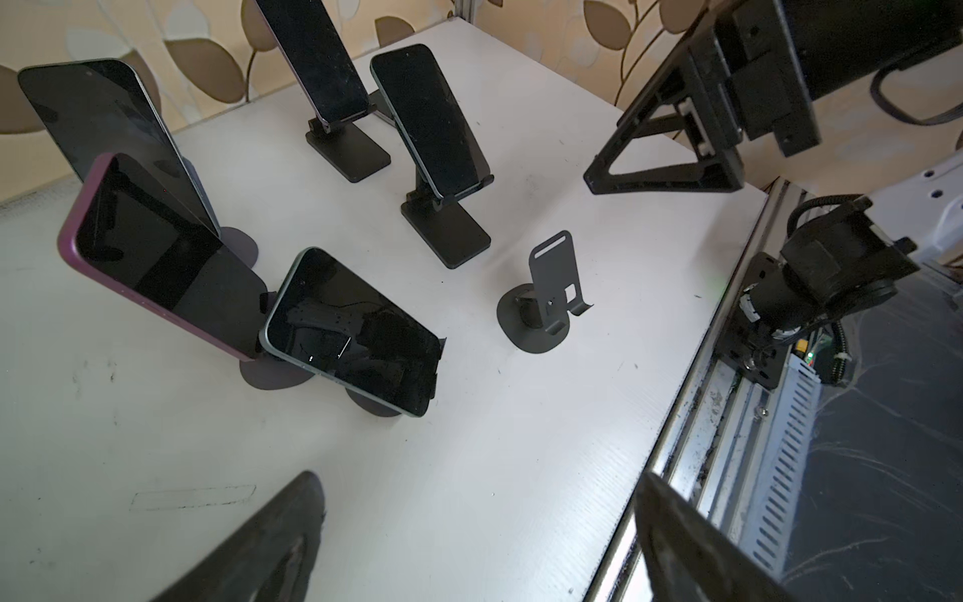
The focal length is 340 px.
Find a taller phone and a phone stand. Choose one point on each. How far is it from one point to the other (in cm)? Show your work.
Taller phone: at (88, 99), depth ≈ 26.3 cm
Phone stand: at (556, 274), depth ≈ 32.8 cm
Difference across the image ≈ 40.2 cm
Depth difference = 32.8 - 26.3 = 6.5 cm
Total distance = √(difference across the image² + depth difference²) = √(40.2² + 6.5²) = 40.7 cm
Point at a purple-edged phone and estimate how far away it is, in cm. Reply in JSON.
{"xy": [132, 239], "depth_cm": 18.4}
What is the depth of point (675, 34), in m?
0.578
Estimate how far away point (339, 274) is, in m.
0.239
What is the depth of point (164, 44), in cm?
43.8
